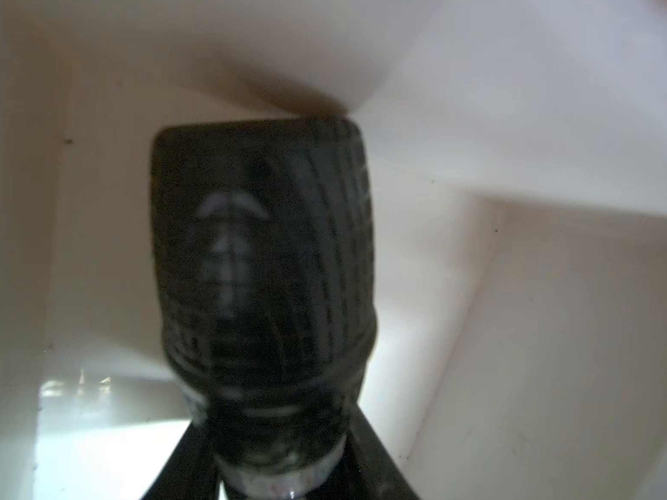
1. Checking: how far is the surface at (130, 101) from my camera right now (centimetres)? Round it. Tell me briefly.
The camera sees the surface at (130, 101) at a depth of 6 cm.
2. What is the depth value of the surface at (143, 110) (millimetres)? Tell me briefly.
The surface at (143, 110) sits 61 mm from the camera.
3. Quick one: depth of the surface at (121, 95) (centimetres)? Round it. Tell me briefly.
The range from the camera to the surface at (121, 95) is 6 cm.
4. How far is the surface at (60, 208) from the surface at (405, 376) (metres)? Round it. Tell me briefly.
The distance separating the surface at (60, 208) and the surface at (405, 376) is roughly 0.13 m.
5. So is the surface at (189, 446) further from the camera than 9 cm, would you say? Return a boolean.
False
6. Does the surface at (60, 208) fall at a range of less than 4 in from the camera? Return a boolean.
True
